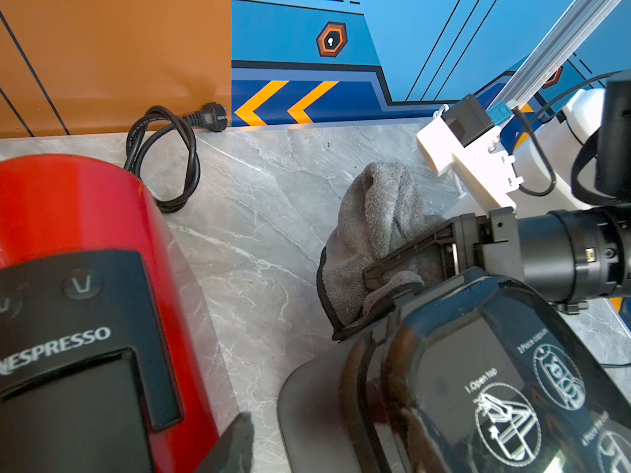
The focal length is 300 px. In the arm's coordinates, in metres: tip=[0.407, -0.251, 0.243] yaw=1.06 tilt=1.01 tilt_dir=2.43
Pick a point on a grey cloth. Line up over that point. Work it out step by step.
Grey cloth: at (377, 229)
Where the gripper would land: (261, 433)
Gap right in the image ≈ 0.054 m
Gap up in the image ≈ 0.124 m
Image right, in the arm's axes = (cos(yaw), sin(yaw)) = (cos(1.06), sin(1.06)) = (0.489, 0.872)
Image up, in the arm's axes = (-sin(yaw), cos(yaw)) = (-0.872, 0.489)
Move = gap right · image right + gap up · image up = 0.054 · (0.489, 0.872) + 0.124 · (-0.872, 0.489) = (-0.082, 0.108) m
Target = tip + move = (0.407, -0.251) + (-0.082, 0.108) = (0.325, -0.143) m
Length of the move = √((-0.082)² + 0.108²) = 0.136 m
Already lined up (within 0.02 m)? 0.136 ≥ 0.02, so no
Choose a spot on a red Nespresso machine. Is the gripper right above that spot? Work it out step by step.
Red Nespresso machine: at (57, 255)
Where the gripper would land: (261, 433)
Gap right in the image ≈ -0.105 m
Gap up in the image ≈ 0.055 m
Image right, in the arm's axes = (cos(yaw), sin(yaw)) = (cos(1.06), sin(1.06)) = (0.489, 0.872)
Image up, in the arm's axes = (-sin(yaw), cos(yaw)) = (-0.872, 0.489)
Move = gap right · image right + gap up · image up = -0.105 · (0.489, 0.872) + 0.055 · (-0.872, 0.489) = (-0.099, -0.065) m
Target = tip + move = (0.407, -0.251) + (-0.099, -0.065) = (0.308, -0.316) m
Length of the move = √((-0.099)² + (-0.065)²) = 0.118 m
Lined up (within 0.02 m)? 0.118 ≥ 0.02, so no
